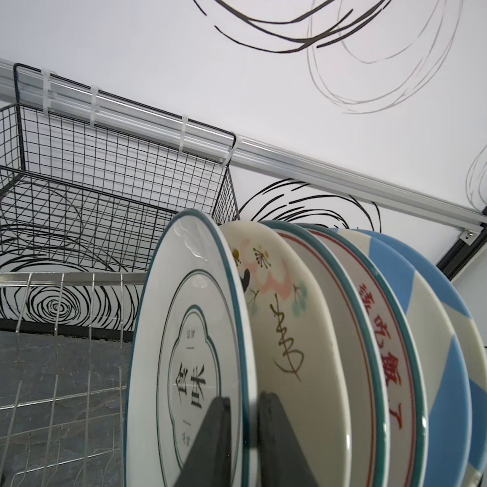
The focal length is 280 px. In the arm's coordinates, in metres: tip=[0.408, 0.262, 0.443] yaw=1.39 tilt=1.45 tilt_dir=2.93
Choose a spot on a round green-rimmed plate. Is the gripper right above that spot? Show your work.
Round green-rimmed plate: pixel (192, 355)
Spot straight below the gripper: (240, 407)
Error right in the image ≈ -0.016 m
Error up in the image ≈ 0.042 m
Image right, in the arm's axes = (cos(yaw), sin(yaw)) = (cos(1.39), sin(1.39)) = (0.180, 0.984)
Image up, in the arm's axes = (-sin(yaw), cos(yaw)) = (-0.984, 0.180)
Move = error right × image right + error up × image up = -0.016 × (0.180, 0.984) + 0.042 × (-0.984, 0.180) = (-0.044, -0.008) m
Target = tip + move = (0.408, 0.262) + (-0.044, -0.008) = (0.364, 0.254) m
Length of the move = √((-0.044)² + (-0.008)²) = 0.045 m
Lined up (within 0.02 m)? 0.045 ≥ 0.02, so no
